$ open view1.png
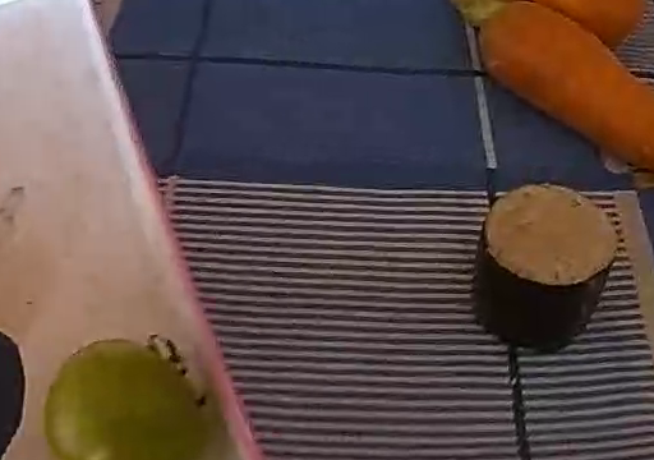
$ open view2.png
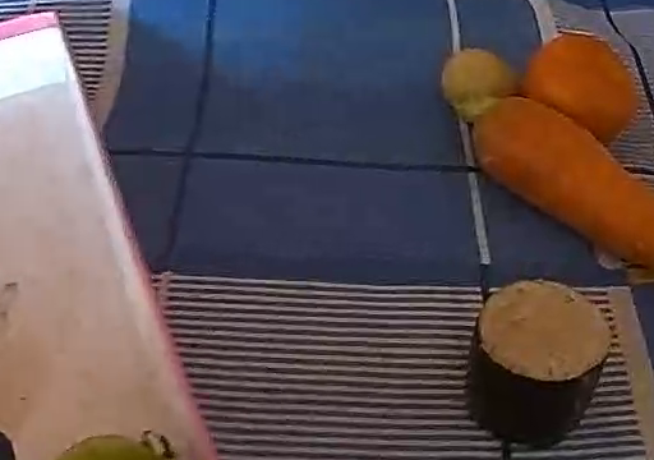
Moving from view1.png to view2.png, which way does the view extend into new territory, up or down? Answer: up
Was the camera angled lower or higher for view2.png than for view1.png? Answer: higher
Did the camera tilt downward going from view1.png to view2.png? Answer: no
